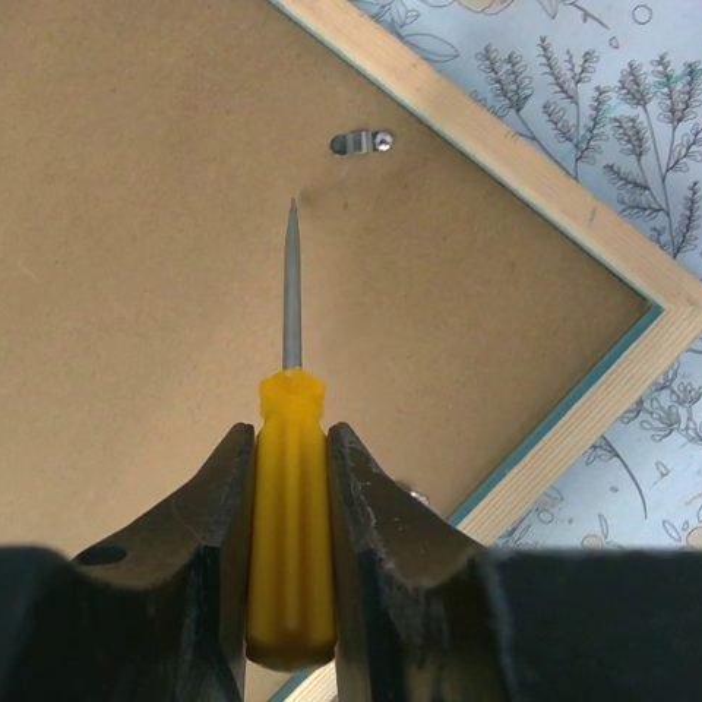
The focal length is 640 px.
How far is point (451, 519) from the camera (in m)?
0.253
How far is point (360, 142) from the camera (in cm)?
22.8
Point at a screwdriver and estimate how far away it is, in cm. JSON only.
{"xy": [291, 628], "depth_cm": 9.5}
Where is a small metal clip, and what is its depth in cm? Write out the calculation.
Location: (356, 142)
Edge pixels: (329, 145), (392, 139)
Size in pixels = √((392 − 329)² + (145 − 139)²) = 63 px
Physical size ≈ 2.3 cm
Distance from the camera = focal length × physical size / size in pixels = 640 × 2.3 / 63 = 23.4 cm
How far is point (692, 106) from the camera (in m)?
0.218
